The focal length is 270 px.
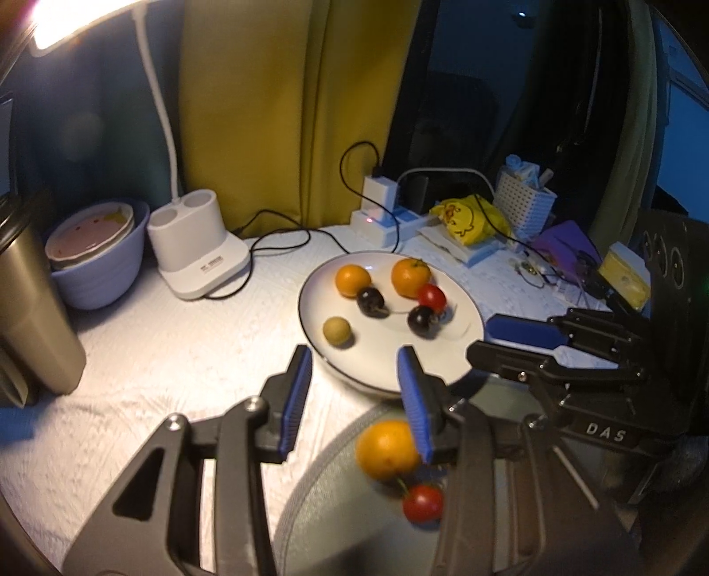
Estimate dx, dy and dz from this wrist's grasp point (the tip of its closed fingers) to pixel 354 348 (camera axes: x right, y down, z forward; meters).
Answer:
(0.002, 0.019, 0.102)

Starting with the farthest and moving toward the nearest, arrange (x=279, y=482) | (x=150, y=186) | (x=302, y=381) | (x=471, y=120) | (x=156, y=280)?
(x=471, y=120), (x=156, y=280), (x=150, y=186), (x=279, y=482), (x=302, y=381)

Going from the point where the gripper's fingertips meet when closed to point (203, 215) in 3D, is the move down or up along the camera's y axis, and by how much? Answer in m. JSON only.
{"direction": "up", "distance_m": 0.112}

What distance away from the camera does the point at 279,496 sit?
0.132 meters

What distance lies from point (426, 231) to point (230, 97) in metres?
0.326

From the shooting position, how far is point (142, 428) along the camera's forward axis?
0.138 meters

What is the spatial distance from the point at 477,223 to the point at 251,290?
0.316 m

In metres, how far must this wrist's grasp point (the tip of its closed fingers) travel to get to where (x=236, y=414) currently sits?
0.070

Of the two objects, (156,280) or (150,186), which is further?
(156,280)

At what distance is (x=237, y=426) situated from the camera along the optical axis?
0.210 ft

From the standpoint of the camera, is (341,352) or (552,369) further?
(341,352)

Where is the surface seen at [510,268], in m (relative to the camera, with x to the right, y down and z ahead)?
(0.254, -0.029, 0.382)

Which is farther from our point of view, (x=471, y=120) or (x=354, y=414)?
(x=471, y=120)

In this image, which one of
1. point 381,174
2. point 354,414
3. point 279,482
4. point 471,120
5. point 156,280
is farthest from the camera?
point 471,120

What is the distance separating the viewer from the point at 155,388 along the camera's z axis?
0.547 feet

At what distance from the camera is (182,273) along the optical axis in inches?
10.13

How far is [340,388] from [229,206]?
10.22 inches

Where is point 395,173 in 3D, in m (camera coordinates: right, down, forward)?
(0.078, -0.201, 0.452)

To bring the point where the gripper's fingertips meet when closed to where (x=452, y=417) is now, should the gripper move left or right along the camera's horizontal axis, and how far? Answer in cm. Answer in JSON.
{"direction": "right", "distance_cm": 3.0}

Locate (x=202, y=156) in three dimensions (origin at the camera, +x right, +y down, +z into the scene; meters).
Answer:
(-0.172, -0.149, 0.250)

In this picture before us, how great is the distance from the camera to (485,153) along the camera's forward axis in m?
0.556

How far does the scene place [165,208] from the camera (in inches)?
9.51

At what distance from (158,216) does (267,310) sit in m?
0.165

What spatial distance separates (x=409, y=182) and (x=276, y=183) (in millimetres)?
204

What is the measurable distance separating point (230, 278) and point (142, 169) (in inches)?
6.43

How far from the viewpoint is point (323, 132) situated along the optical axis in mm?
294

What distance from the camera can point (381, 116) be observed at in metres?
0.293
